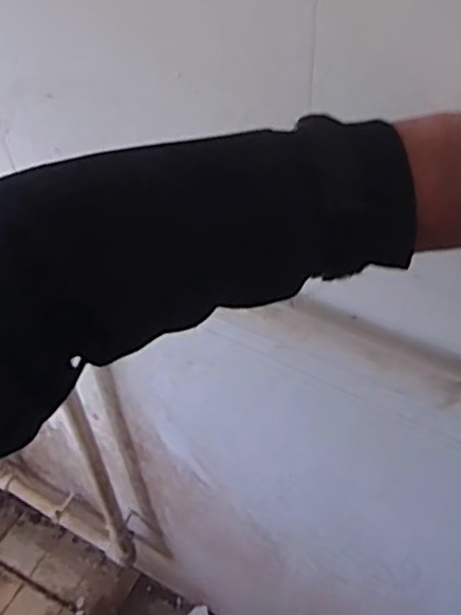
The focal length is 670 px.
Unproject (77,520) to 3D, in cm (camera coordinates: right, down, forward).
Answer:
(-27.8, 38.5, 132.1)

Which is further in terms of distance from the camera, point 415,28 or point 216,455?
point 216,455

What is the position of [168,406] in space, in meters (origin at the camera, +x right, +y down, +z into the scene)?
(-0.071, 0.113, 0.821)

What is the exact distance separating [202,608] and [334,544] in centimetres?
68.0

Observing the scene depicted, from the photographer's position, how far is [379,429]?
616 millimetres

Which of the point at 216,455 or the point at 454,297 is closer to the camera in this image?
the point at 454,297

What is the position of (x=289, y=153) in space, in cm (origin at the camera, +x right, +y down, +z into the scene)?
(2.8, -7.4, 31.1)

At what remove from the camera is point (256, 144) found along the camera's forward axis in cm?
31.0

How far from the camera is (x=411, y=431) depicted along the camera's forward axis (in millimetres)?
582

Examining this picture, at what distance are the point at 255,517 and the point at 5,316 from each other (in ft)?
2.305

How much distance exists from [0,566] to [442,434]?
1.249 m

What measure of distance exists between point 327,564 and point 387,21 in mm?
747

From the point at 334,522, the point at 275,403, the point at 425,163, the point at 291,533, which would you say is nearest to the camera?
the point at 425,163

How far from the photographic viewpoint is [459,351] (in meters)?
0.527

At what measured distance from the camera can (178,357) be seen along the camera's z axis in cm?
71.5

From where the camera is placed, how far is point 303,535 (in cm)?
89.0

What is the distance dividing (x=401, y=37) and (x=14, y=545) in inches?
58.60

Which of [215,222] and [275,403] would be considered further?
[275,403]

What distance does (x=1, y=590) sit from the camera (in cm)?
150.6

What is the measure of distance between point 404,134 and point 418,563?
0.623 metres

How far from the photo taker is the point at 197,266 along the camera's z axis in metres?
0.318

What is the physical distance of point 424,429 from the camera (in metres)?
0.570

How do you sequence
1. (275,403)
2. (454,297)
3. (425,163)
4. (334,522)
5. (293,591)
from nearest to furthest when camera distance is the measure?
(425,163) < (454,297) < (275,403) < (334,522) < (293,591)
